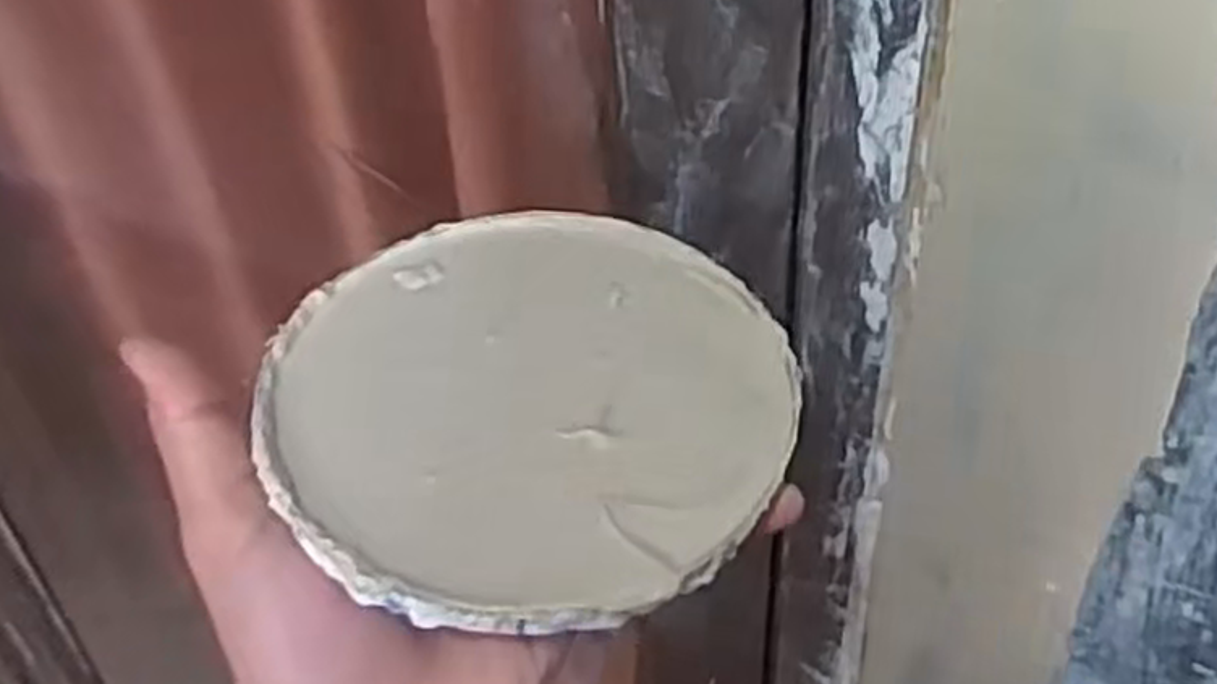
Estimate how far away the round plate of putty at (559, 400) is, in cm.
35.0
